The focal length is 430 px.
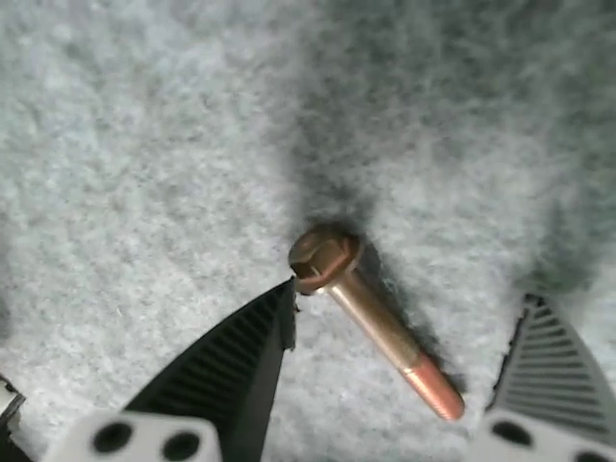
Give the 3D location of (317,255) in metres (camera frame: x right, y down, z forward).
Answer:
(0.003, 0.007, 0.122)

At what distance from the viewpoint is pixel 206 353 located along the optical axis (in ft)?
0.33

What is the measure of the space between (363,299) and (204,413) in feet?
0.19

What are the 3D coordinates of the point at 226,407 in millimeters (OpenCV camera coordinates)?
(-16, 35, 87)

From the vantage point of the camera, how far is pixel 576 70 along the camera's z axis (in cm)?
9.2

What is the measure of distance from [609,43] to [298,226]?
86 millimetres

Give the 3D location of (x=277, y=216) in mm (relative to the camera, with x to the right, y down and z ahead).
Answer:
(-9, -5, 133)

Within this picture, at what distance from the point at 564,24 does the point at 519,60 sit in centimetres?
1.0

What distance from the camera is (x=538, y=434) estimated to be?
7.4 centimetres

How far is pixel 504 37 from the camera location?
9.2 cm

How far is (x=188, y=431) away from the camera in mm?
75

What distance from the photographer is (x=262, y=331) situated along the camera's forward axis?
0.363ft

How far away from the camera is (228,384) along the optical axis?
93 millimetres

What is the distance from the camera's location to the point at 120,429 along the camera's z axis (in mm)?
76

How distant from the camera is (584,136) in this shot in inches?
3.86

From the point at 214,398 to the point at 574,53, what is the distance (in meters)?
0.10
